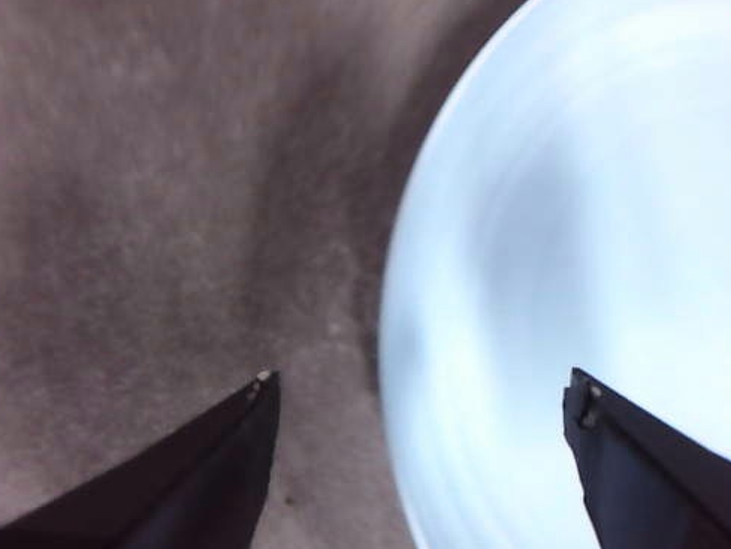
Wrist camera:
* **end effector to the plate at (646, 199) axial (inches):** 1.9
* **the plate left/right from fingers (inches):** right 2.2
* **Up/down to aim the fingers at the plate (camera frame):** up
